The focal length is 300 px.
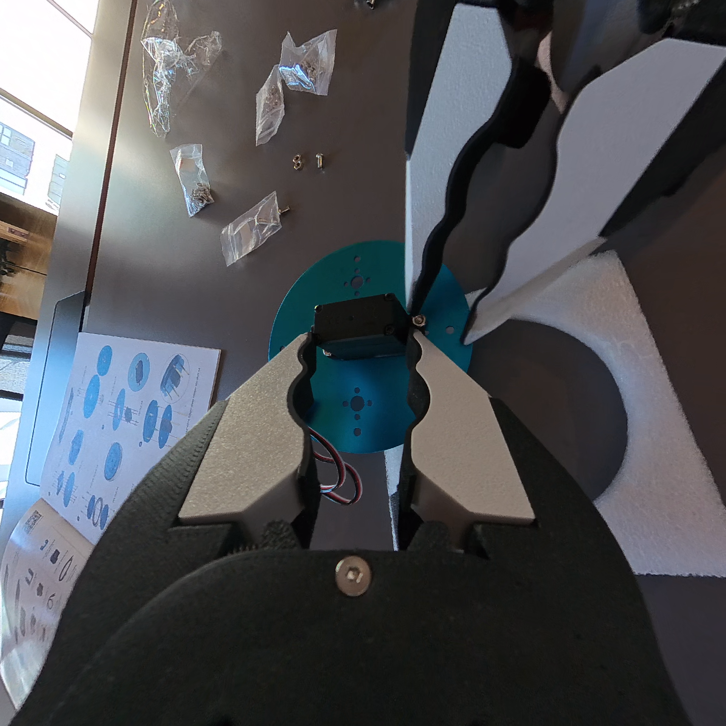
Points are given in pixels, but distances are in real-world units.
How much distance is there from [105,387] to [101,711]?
39.8cm

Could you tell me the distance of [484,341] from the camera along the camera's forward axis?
6.20 inches

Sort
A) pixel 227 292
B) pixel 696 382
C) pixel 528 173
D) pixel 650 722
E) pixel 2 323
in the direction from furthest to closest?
pixel 2 323 > pixel 227 292 > pixel 528 173 > pixel 696 382 > pixel 650 722

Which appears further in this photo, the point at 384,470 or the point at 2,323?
the point at 2,323

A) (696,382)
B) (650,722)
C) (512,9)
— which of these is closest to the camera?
(650,722)

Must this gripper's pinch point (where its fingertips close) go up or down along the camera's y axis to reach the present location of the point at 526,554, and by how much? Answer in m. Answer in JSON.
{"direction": "down", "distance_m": 0.050}

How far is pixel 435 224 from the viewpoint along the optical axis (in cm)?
11.9

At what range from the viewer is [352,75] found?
0.761 ft

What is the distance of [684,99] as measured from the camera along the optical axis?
0.234 ft

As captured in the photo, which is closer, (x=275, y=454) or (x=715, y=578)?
(x=275, y=454)

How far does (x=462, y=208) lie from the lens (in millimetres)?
123

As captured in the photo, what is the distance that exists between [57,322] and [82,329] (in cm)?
8.3

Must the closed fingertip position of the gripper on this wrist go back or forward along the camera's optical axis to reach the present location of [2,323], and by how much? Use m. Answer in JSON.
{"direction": "forward", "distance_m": 1.307}

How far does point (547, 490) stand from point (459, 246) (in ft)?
0.465

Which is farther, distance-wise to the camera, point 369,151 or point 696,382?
point 369,151

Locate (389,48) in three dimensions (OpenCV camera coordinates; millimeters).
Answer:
(19, -225, 218)

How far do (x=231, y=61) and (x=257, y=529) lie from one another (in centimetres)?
44.7

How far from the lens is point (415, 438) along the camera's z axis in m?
0.080

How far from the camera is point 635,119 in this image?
0.077 metres

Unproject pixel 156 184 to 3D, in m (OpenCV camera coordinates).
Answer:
(-0.243, -0.210, 0.359)

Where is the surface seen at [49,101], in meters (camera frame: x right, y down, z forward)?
(-2.927, -2.446, 2.845)

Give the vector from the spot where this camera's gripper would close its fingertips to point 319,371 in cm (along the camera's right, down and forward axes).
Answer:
(-2.4, 1.9, 2.0)

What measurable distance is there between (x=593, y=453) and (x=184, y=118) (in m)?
0.490

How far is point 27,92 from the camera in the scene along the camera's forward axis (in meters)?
2.720

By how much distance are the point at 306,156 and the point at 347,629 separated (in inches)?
11.33

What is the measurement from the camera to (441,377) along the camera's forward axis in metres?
0.102

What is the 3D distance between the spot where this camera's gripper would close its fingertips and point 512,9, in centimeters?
11.8
